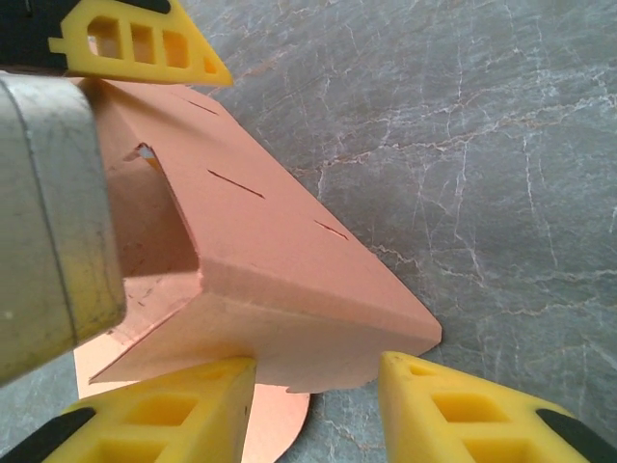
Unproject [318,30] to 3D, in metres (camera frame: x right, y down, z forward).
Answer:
(0.004, -0.129, 0.245)

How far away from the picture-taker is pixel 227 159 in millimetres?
130

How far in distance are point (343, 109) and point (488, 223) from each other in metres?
0.10

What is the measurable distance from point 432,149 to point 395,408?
0.12 m

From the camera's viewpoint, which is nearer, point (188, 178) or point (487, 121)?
point (188, 178)

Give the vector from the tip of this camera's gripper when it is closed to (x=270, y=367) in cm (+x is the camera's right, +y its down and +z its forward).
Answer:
(-1.1, 0.1, 0.5)

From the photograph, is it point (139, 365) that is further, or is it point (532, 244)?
point (532, 244)

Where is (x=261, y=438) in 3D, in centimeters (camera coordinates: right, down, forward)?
(-2.1, 8.6, 15.4)

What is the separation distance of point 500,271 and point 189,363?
0.10m

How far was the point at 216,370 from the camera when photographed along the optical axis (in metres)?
0.08

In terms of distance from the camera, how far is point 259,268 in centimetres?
7.4

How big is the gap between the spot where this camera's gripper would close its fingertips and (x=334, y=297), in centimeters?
2.0

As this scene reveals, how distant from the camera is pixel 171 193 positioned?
3.08 inches

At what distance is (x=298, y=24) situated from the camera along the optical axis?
0.26m

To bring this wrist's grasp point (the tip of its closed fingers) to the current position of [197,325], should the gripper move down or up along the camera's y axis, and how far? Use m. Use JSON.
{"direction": "up", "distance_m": 0.017}

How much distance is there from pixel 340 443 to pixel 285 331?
79 mm

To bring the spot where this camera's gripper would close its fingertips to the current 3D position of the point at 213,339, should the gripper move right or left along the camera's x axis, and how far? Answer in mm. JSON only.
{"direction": "left", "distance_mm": 20}

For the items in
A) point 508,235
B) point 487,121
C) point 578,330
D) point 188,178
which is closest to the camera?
point 188,178

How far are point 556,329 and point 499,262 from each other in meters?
0.03

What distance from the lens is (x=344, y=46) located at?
0.732ft

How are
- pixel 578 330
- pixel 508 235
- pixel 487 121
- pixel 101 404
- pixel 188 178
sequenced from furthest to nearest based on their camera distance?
1. pixel 487 121
2. pixel 508 235
3. pixel 578 330
4. pixel 188 178
5. pixel 101 404

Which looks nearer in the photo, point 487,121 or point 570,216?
point 570,216

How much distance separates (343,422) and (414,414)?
8.5 cm

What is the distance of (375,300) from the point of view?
0.10 m

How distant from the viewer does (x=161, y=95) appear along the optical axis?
154mm

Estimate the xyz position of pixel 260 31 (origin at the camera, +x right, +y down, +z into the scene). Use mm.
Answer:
(-40, -152, 290)

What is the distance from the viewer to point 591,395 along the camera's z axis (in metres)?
0.10
